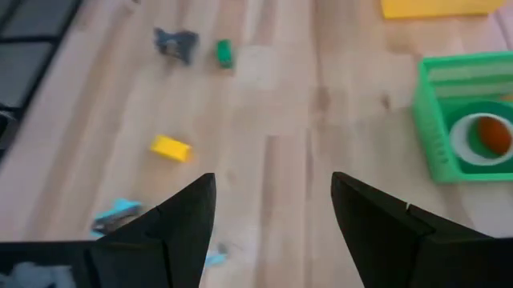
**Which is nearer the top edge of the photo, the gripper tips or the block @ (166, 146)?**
The block @ (166, 146) is closer to the top edge than the gripper tips.

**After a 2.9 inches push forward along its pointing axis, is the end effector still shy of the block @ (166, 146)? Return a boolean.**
true

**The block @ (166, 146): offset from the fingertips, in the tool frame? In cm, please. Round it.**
Shift 10 centimetres left, 4 centimetres down and 16 centimetres forward.

